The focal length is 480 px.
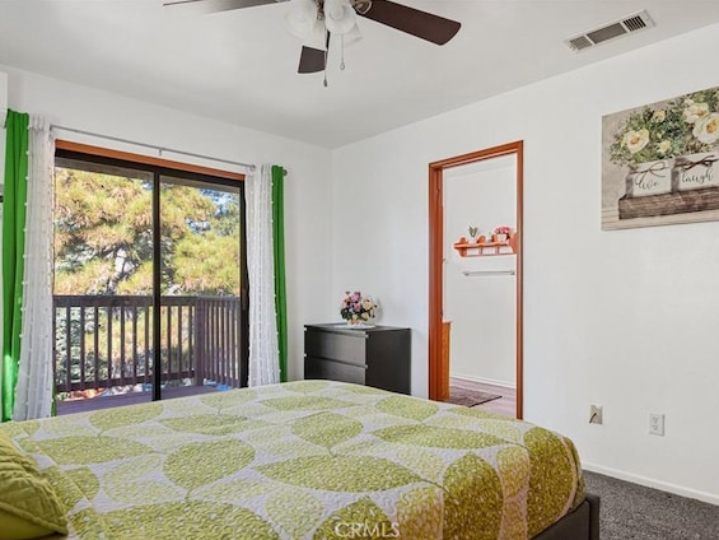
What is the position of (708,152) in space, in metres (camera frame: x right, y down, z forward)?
(1.84, -0.62, 2.50)

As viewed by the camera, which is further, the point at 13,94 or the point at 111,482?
the point at 13,94

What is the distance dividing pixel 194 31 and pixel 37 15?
0.77 meters

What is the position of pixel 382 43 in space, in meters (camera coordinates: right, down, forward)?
(0.13, -1.29, 2.73)

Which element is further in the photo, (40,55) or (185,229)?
(185,229)

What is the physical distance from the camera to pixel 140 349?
388 centimetres

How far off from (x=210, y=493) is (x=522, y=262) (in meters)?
2.73

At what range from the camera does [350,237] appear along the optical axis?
15.4 feet

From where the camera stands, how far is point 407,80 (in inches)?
127

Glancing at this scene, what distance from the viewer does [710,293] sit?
8.16 ft

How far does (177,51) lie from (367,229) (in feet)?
7.28

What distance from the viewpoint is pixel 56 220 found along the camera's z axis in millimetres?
3429

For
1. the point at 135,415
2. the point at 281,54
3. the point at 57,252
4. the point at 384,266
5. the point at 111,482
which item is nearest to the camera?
the point at 111,482

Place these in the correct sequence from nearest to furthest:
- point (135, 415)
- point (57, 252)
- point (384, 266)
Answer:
1. point (135, 415)
2. point (57, 252)
3. point (384, 266)

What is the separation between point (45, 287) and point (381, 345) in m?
2.38

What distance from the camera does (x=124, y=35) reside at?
2663mm

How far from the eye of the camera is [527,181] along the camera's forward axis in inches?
130

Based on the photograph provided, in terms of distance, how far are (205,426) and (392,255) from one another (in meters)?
2.81

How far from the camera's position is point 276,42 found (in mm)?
2725

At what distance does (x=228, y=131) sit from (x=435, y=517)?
12.4ft

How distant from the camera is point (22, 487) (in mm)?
920

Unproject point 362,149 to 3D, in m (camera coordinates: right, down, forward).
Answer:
(0.03, -1.16, 4.60)

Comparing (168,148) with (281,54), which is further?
(168,148)
